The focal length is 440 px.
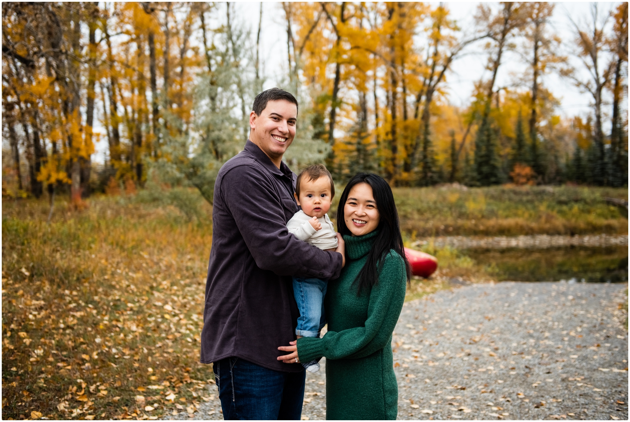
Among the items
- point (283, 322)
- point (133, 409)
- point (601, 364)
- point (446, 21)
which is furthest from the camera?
point (446, 21)

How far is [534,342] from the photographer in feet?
22.9

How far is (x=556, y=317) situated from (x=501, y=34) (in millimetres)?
23478

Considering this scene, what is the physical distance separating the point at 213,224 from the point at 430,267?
10.0m

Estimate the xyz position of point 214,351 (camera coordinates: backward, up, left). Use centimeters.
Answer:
(-212, -67, 48)

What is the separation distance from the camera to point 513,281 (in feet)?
39.8

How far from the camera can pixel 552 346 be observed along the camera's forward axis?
6789 mm

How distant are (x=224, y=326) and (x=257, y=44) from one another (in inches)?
815

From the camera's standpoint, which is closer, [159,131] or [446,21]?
[159,131]

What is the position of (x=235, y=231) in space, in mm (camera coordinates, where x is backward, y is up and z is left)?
(-2137, -99, 384)

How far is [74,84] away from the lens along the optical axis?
30.2ft

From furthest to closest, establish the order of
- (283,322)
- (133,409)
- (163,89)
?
(163,89) → (133,409) → (283,322)

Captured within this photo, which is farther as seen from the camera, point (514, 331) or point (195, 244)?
point (195, 244)

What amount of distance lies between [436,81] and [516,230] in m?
11.1

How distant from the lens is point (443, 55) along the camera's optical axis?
26.4 meters

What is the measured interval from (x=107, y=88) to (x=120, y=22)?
10130 mm

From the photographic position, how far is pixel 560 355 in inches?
251

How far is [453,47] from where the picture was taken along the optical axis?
25703mm

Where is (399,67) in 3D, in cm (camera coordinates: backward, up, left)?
(-2361, 764, -451)

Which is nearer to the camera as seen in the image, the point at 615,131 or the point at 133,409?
the point at 133,409

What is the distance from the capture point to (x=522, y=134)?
94.0ft

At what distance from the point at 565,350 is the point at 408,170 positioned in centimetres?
2147

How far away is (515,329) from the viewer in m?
7.69
